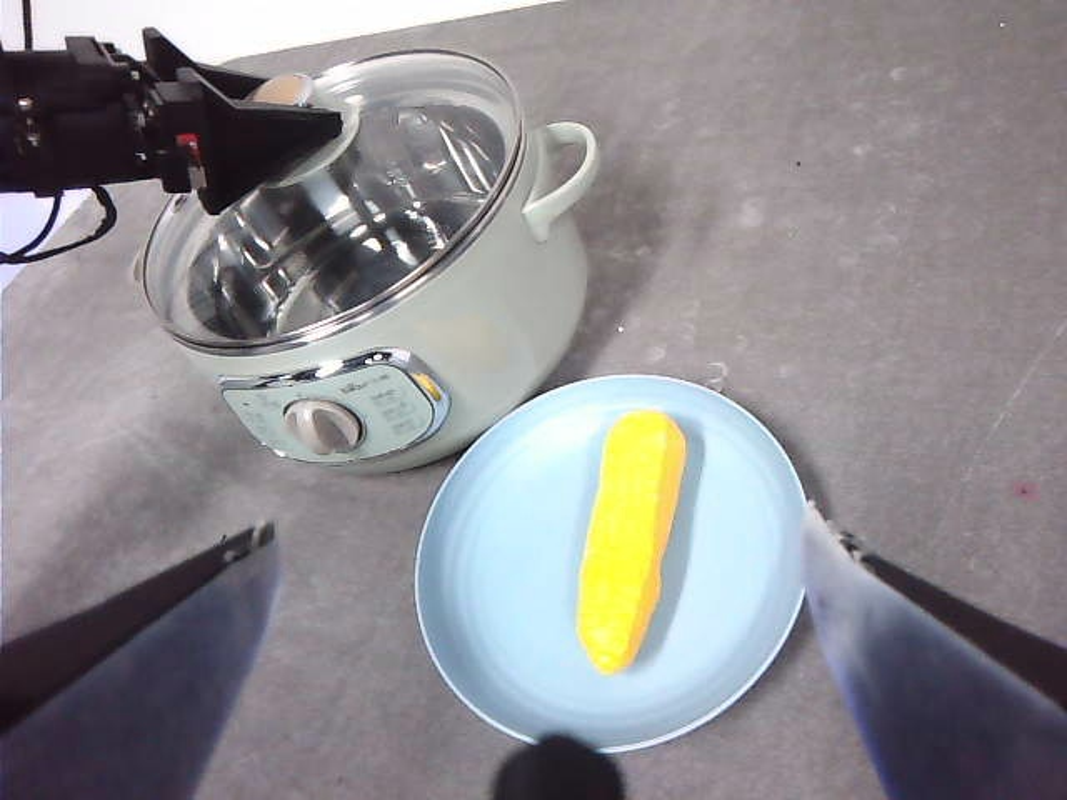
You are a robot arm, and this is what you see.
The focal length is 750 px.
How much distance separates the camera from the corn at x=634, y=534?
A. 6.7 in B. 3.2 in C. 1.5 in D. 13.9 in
D. 13.9 in
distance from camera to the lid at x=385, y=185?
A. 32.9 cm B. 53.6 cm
B. 53.6 cm
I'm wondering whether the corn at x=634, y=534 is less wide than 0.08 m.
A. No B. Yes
B. Yes
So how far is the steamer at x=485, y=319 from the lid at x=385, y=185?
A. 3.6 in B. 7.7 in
B. 7.7 in
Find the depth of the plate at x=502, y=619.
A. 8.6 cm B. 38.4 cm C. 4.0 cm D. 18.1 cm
B. 38.4 cm
